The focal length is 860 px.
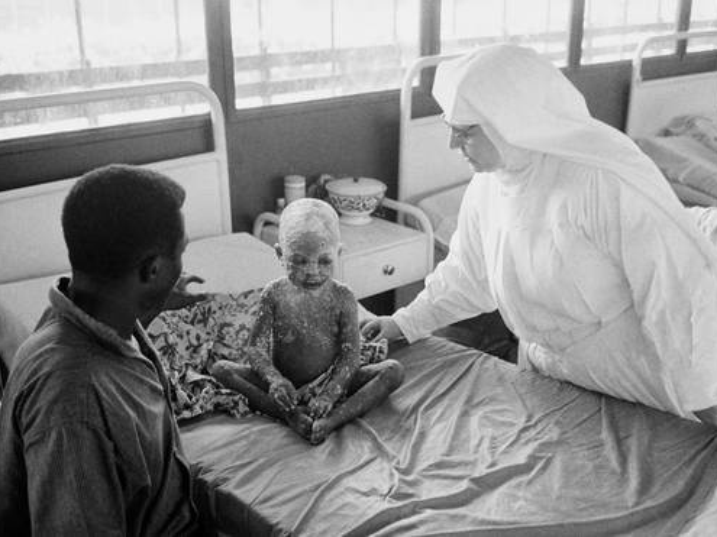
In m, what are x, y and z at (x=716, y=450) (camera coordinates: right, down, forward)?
(0.84, 0.43, 1.99)

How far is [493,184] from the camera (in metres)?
2.43

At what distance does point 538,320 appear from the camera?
235 cm

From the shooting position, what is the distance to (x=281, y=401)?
2178mm

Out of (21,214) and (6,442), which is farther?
(21,214)

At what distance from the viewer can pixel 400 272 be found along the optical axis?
11.9 ft

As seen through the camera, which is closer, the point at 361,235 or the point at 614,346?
the point at 614,346

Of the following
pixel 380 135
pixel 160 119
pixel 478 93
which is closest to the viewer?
pixel 478 93

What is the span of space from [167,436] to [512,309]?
1.17 m

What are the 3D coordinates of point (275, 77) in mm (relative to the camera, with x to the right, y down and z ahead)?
(-365, -847, 3809)

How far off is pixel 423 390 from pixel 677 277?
737mm

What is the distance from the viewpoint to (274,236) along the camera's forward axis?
372cm

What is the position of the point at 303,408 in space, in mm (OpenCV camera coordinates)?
(-140, 358, 2191)

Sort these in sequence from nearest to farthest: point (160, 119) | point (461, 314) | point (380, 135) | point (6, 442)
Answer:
1. point (6, 442)
2. point (461, 314)
3. point (160, 119)
4. point (380, 135)

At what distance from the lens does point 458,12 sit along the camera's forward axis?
4.52 metres

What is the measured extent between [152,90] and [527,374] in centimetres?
166

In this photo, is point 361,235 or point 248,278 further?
point 361,235

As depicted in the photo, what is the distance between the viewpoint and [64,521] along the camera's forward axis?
1.29m

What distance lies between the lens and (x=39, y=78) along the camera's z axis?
10.1 ft

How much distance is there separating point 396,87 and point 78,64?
166 cm

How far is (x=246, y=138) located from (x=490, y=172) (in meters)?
1.62

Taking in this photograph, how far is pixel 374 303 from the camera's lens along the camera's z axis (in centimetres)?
431

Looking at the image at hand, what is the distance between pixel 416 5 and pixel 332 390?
2656mm
